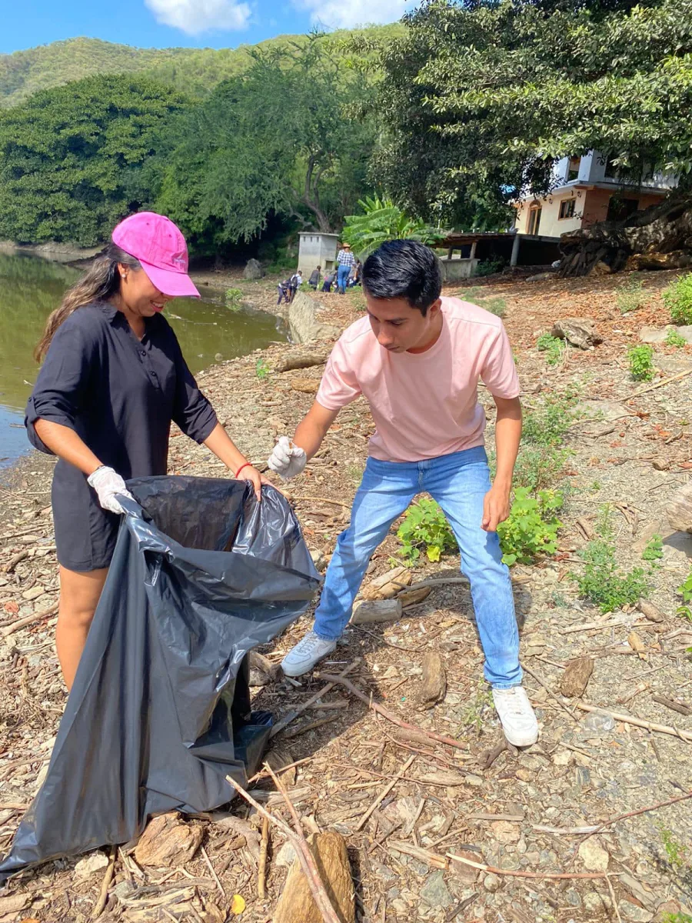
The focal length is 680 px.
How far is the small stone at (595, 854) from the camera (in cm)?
224.6
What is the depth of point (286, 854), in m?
2.27
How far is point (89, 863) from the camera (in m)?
2.26
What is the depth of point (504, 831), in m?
2.36
